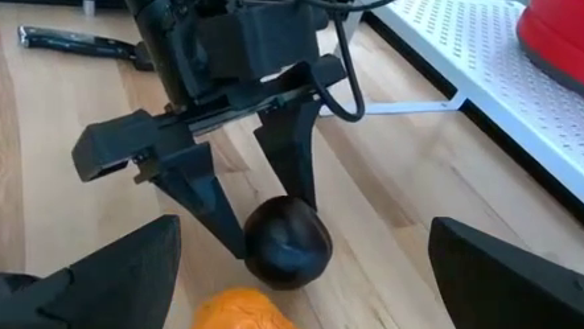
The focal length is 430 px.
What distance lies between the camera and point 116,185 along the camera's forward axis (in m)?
0.31

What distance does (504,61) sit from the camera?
1.072 feet

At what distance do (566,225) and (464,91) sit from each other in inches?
9.39

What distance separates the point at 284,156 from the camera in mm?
288

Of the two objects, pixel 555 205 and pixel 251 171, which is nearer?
pixel 251 171

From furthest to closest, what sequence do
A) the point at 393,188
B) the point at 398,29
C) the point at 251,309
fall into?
1. the point at 393,188
2. the point at 398,29
3. the point at 251,309

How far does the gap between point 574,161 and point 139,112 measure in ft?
0.75

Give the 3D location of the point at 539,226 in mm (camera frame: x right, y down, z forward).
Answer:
(236, 59, 424)

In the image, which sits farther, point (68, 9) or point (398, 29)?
point (68, 9)

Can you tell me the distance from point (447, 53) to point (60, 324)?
0.30 m

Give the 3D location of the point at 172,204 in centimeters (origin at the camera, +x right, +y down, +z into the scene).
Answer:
(-8.8, 2.9, 31.2)

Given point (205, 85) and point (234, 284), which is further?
point (234, 284)

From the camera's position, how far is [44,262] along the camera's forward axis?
0.820ft

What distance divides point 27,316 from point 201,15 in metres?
0.21

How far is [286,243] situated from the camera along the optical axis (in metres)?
0.24

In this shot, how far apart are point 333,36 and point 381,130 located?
0.21m

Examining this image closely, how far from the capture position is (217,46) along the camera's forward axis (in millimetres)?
219

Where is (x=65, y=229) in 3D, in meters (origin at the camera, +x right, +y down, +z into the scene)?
(-0.147, 0.042, 0.270)

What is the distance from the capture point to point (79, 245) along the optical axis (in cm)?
26.6

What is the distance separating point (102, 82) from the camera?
39.1 centimetres

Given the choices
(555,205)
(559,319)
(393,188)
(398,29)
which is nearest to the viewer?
(559,319)

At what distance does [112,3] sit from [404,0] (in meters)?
0.33

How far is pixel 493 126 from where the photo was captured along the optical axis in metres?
0.53
